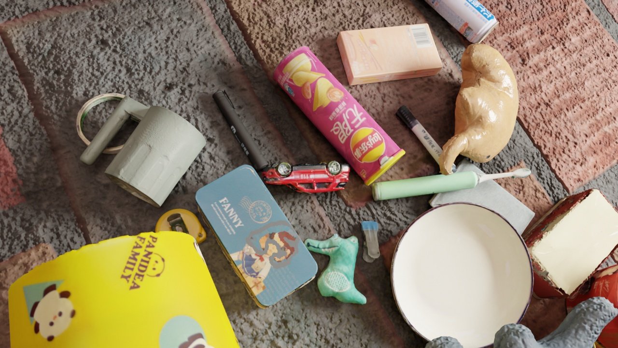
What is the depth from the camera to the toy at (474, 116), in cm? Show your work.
Edges: (476, 43), (447, 174)
Actual span parallel to the image plane ≈ 19.8 cm
Apparent span = sqrt((476 - 447)^2 + (174 - 43)^2) = 134 px
Focal length ≈ 440 px
Distance from the camera = focal length * actual span / apparent span = 440 * 19.8 / 134 = 65.0 cm
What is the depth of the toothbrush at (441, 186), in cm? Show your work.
Edges: (372, 192), (530, 170)
Actual span parallel to the image plane ≈ 22.6 cm
Apparent span = sqrt((530 - 372)^2 + (192 - 170)^2) = 160 px
Distance from the camera = focal length * actual span / apparent span = 440 * 22.6 / 160 = 62.1 cm
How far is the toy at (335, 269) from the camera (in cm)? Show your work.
Edges: (334, 234), (344, 302)
Actual span parallel to the image plane ≈ 9.1 cm
Apparent span = sqrt((344 - 334)^2 + (302 - 234)^2) = 69 px
Distance from the camera = focal length * actual span / apparent span = 440 * 9.1 / 69 = 58.0 cm
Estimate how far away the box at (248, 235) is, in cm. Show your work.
Edges: (217, 178), (292, 293)
Actual span parallel to the image plane ≈ 17.4 cm
Apparent span = sqrt((292 - 217)^2 + (293 - 178)^2) = 137 px
Distance from the camera = focal length * actual span / apparent span = 440 * 17.4 / 137 = 55.9 cm
